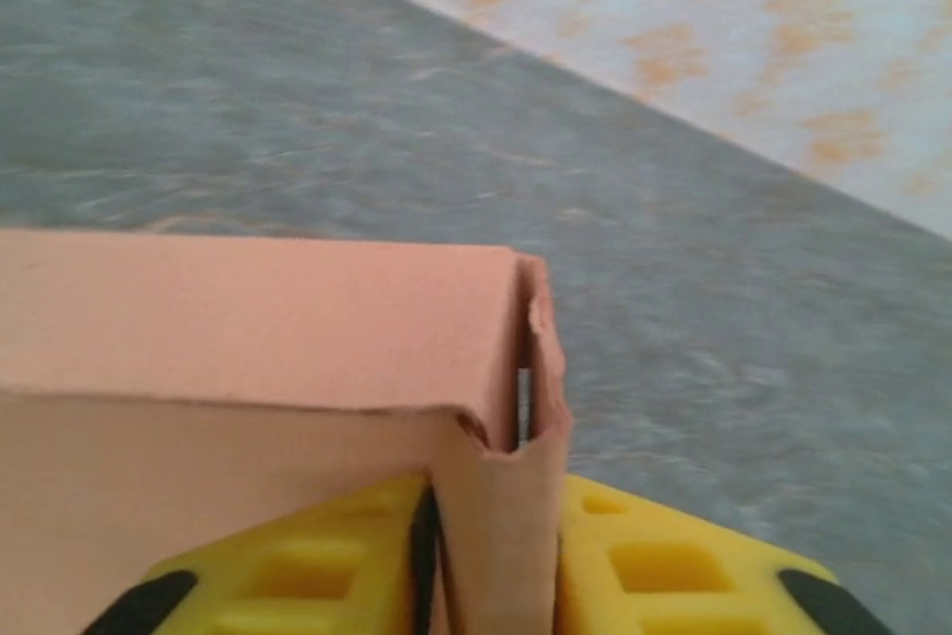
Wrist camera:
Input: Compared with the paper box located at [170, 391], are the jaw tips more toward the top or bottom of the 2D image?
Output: bottom
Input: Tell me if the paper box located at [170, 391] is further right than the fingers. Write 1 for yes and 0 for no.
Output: 0
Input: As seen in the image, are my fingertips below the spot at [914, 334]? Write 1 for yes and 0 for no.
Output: 1
